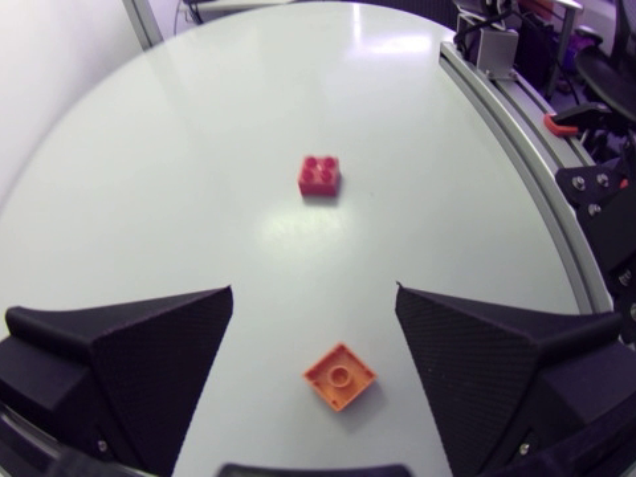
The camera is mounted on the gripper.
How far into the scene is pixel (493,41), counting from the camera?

252 mm, roughly.

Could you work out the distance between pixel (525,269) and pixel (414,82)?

I'd say 280 mm.

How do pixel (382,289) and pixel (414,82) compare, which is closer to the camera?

That would be pixel (382,289).

